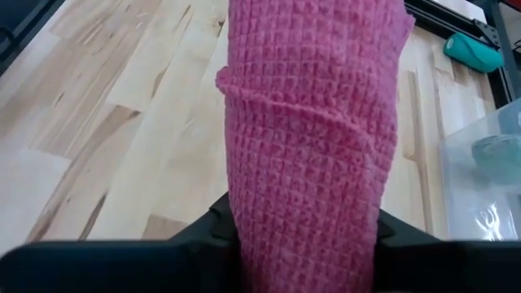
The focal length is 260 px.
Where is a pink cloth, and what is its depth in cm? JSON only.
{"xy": [306, 80], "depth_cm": 6.1}
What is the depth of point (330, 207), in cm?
6.0
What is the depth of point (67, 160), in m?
0.252
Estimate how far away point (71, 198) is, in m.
0.241
